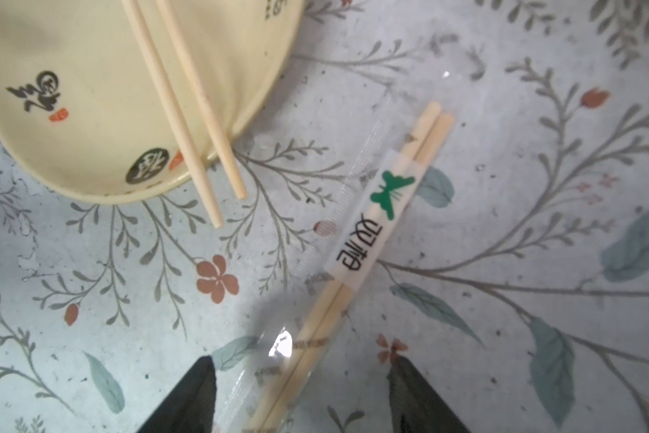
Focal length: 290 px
- Align with the packaging near (384, 179): left or right?
A: left B: right
- B
- Align with the yellow plate near (65, 90): left or right?
A: left B: right
- A
- Based on the wrist camera, what up or down move of the end effector aligns it with the yellow plate near (65, 90)?
A: up 7.6 centimeters B: down 7.6 centimeters
- A
- State the up/down offset of the packaging near (384, 179) from the gripper's pointing line in the gripper frame.
A: up 5.4 centimeters B: down 5.4 centimeters
- A
- Work out how far the packaging near (384, 179) is from the camera's viewpoint.
A: 4.9 centimeters B: 9.8 centimeters
- B
